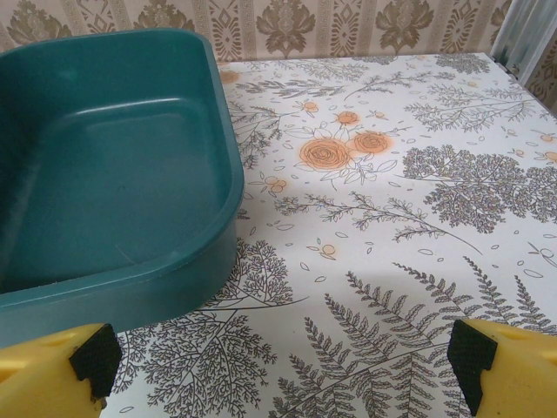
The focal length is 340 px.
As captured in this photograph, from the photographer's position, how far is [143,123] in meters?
0.295

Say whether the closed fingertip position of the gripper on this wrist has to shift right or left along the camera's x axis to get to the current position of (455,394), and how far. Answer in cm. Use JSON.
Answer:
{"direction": "right", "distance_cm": 7.9}

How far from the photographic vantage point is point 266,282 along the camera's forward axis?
0.637ft

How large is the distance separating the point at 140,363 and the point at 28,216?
13.7cm

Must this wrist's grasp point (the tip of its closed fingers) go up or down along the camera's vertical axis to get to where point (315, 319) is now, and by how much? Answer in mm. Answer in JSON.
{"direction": "down", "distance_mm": 23}

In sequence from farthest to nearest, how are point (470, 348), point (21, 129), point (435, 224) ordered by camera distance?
1. point (21, 129)
2. point (435, 224)
3. point (470, 348)

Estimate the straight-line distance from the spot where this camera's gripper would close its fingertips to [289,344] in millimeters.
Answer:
84

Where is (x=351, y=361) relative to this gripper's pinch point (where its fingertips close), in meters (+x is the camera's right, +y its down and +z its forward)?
(0.033, 0.039, 0.071)

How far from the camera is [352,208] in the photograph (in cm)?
23.2

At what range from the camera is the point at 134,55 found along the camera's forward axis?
0.281 m

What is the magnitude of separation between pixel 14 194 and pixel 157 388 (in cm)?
17.5

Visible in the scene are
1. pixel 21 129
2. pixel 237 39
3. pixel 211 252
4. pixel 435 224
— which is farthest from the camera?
pixel 237 39

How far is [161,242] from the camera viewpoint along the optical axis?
20.9 centimetres

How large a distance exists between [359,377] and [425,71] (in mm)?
327

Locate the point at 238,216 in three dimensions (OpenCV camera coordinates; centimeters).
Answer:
(-2.8, 0.5, 22.8)

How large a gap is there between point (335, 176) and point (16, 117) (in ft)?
0.806

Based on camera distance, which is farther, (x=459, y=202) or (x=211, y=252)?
(x=459, y=202)

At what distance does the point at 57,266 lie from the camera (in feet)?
0.650

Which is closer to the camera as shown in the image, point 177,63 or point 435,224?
point 435,224

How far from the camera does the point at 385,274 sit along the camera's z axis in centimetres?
19.6

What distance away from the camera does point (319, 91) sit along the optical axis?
1.104 feet

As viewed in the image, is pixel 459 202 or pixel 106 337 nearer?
pixel 106 337

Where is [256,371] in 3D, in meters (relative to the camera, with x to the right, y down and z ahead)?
(-0.012, 0.078, 0.162)

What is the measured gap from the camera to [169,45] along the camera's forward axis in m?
0.278

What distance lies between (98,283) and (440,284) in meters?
0.172

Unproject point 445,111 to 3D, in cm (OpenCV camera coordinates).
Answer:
(15.1, -8.9, 31.1)

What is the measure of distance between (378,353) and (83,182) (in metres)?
0.227
